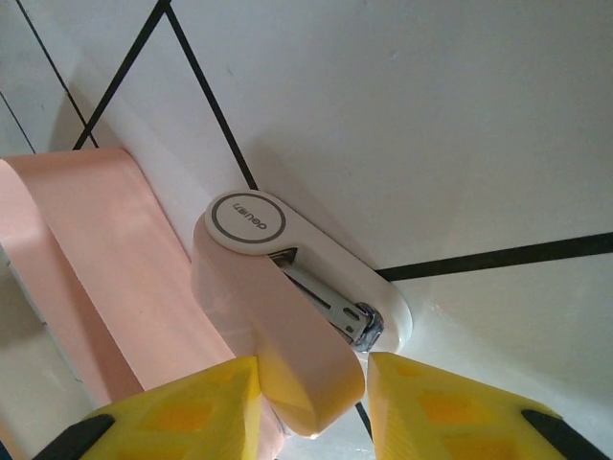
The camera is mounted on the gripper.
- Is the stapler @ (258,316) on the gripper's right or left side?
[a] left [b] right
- a
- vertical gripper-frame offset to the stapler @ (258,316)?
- up 1.6 centimetres
